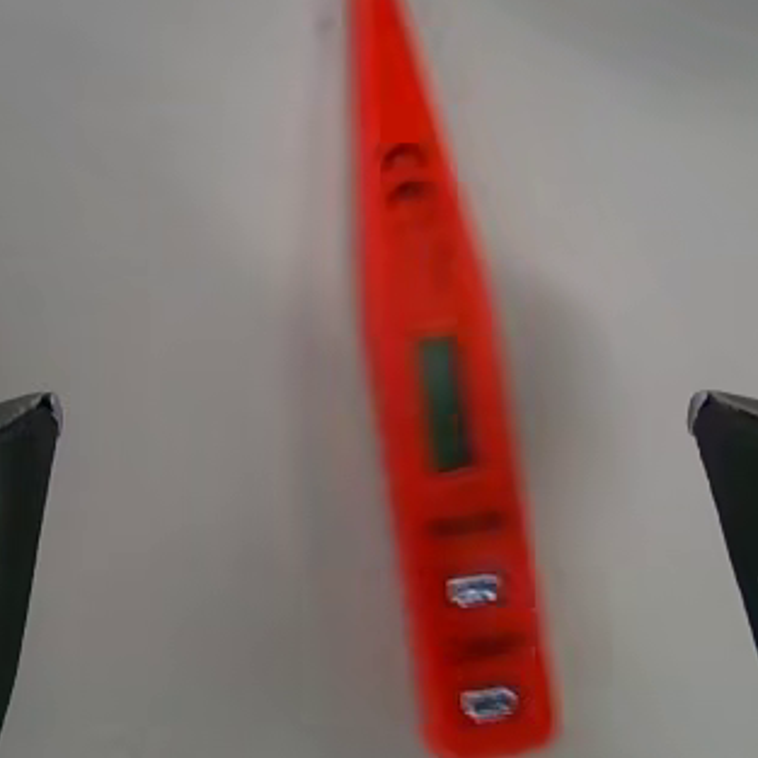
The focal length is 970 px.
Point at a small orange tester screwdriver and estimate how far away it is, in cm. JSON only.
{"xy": [439, 376], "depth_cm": 12.0}
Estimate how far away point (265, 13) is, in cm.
13.1
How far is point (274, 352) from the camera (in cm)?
13.0
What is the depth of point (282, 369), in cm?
13.0
